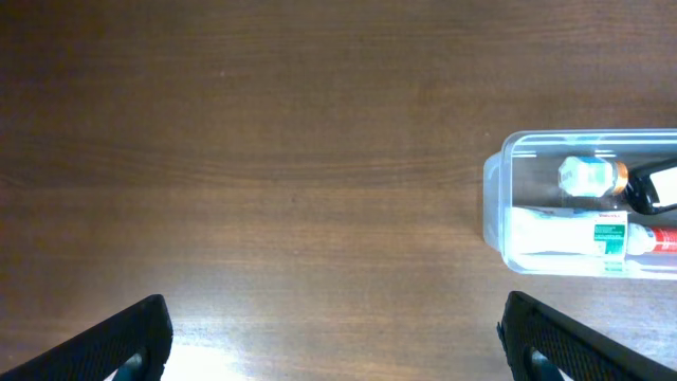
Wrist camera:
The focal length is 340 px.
The remaining forward travel before the fingers are even with the container at x=523, y=168 is 31.1 cm.
The distance from the fingertips to the dark bottle is 43.0 cm.
In the left-right direction, the container at x=523, y=168 is displaced from the claw by 22.0 cm to the right.
